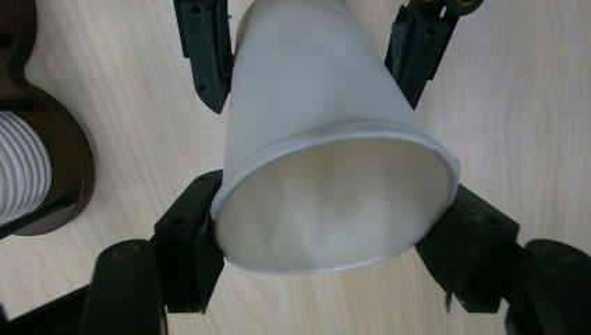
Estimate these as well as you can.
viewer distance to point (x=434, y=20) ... 9 cm
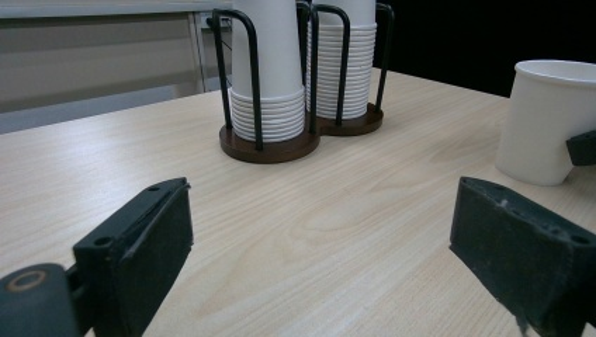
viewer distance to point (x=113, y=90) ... 149 cm
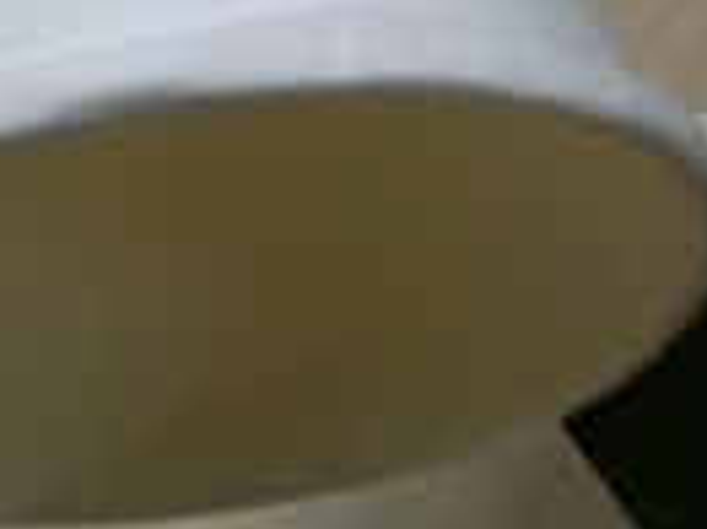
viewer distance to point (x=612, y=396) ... 9 cm
